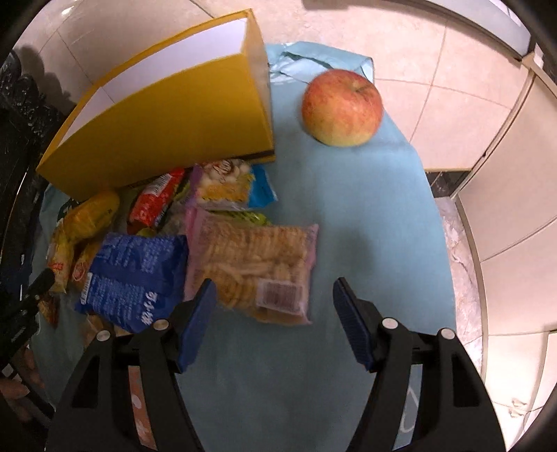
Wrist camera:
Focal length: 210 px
What's the range from the camera to the spot at pixel (384,128)?
=> Maybe 20.4 cm.
From the camera, how far is the spot at pixel (366,166)?
=> Its depth is about 18.7 cm.
is the spot at pixel (237,136) behind the spot at pixel (282,383) depth-wise
=> yes
which of the spot at pixel (357,66) and the spot at pixel (279,187) does the camera see from farther away
=> the spot at pixel (357,66)
For this image, determine the depth of the spot at pixel (177,225).
=> 18.2 cm.
distance the spot at pixel (384,128) and the spot at pixel (279,187)
=> About 14.4 cm apart.
